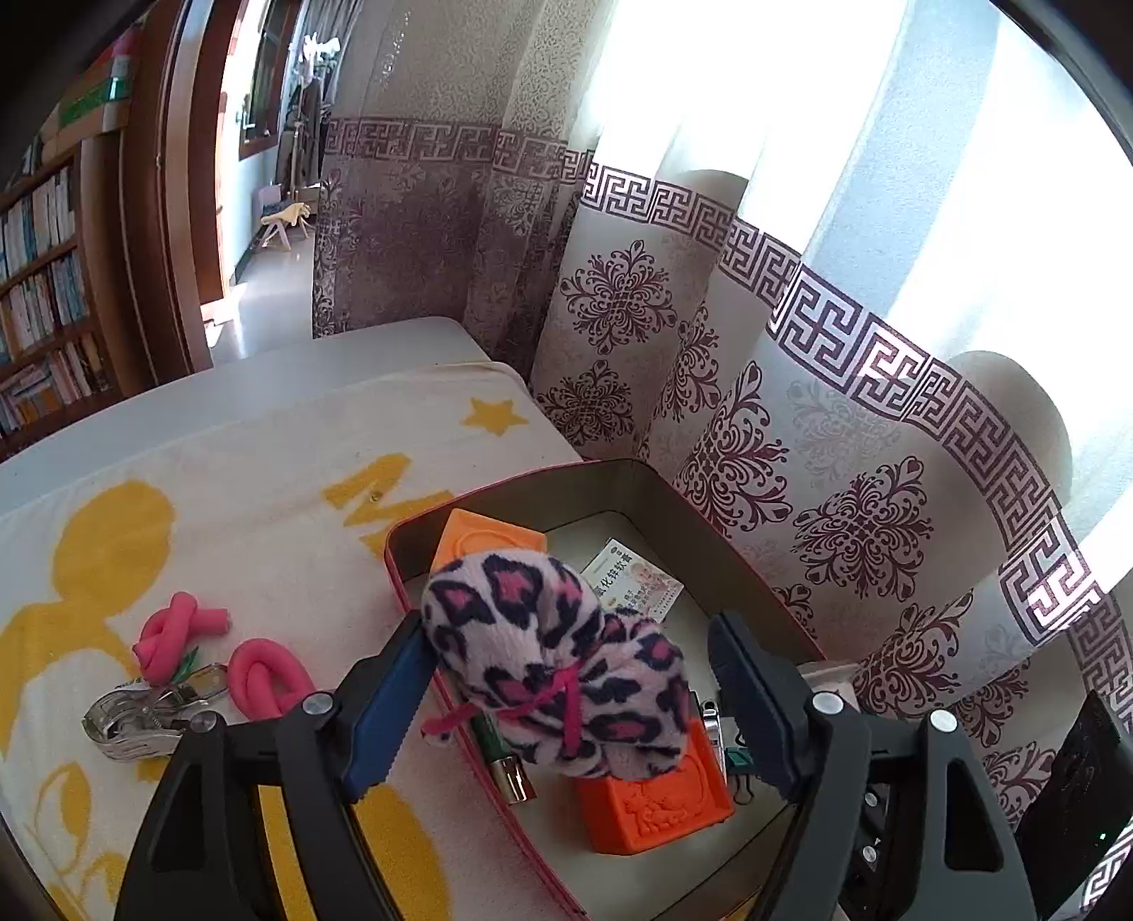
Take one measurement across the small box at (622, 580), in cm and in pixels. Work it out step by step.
Actual size ≈ 4.9 cm
Opposite edges: (591, 560), (667, 611)
Apparent size = √((667 - 591)² + (611 - 560)²) = 92 px
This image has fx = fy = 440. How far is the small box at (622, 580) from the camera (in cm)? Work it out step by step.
Depth = focal length · actual size / apparent size = 440 · 4.9 / 92 = 23.4 cm
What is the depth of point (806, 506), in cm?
26.5
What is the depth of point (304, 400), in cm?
33.9
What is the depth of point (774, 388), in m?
0.22
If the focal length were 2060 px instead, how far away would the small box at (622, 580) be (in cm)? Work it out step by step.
Depth = focal length · actual size / apparent size = 2060 · 4.9 / 92 = 109.7 cm
